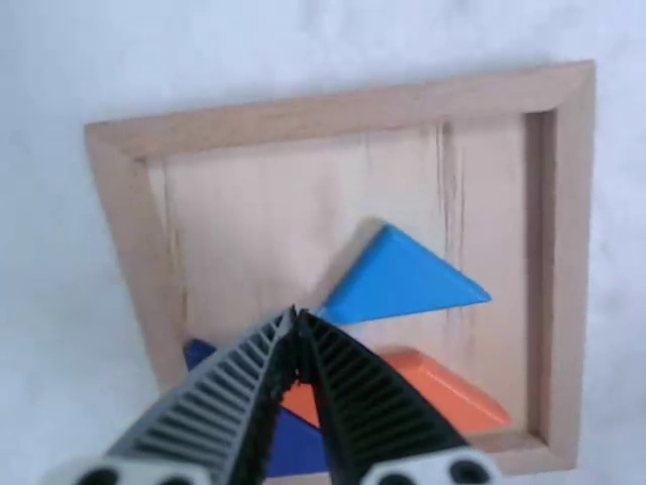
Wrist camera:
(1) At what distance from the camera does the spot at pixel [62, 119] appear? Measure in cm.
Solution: The estimated depth of the spot at pixel [62, 119] from the camera is 11.0 cm.
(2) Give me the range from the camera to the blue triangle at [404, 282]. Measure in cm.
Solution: The blue triangle at [404, 282] lies at roughly 11.4 cm from the camera.
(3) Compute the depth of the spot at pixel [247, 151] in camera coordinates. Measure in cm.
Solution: The spot at pixel [247, 151] has a depth from the camera of 10.8 cm.
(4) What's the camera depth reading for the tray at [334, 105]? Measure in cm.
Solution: The camera is separated from the tray at [334, 105] by 10.0 cm.
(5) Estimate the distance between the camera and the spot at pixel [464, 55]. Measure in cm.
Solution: The spot at pixel [464, 55] appears at a camera distance of 10.2 cm.
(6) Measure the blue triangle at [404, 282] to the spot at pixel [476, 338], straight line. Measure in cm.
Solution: In the real scene, the blue triangle at [404, 282] and the spot at pixel [476, 338] are separated by 2.9 cm, point to point.
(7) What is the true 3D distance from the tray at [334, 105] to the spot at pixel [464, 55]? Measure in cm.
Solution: The real-world distance between the tray at [334, 105] and the spot at pixel [464, 55] is approximately 3.1 cm.
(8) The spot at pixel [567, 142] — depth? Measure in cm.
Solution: The spot at pixel [567, 142] appears at a camera distance of 10.3 cm.
